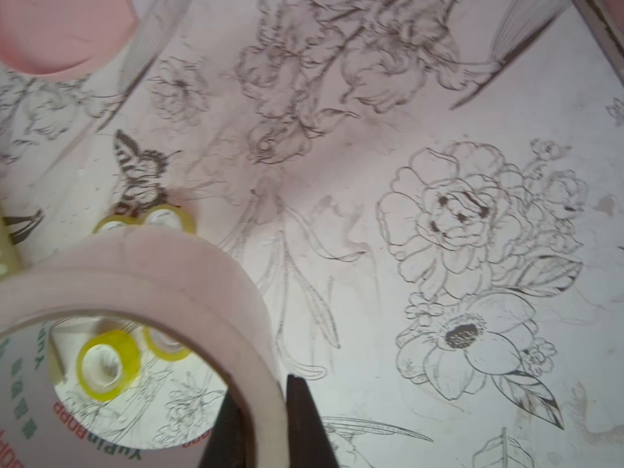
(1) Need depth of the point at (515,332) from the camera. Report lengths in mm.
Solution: approximately 244 millimetres
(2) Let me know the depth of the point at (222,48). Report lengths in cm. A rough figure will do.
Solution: approximately 25 centimetres
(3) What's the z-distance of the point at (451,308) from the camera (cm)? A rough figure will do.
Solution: approximately 25 centimetres
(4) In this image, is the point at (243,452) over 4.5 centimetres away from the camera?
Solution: yes
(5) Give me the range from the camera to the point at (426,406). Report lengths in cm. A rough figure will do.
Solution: approximately 25 centimetres
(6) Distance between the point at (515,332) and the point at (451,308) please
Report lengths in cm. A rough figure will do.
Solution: approximately 4 centimetres
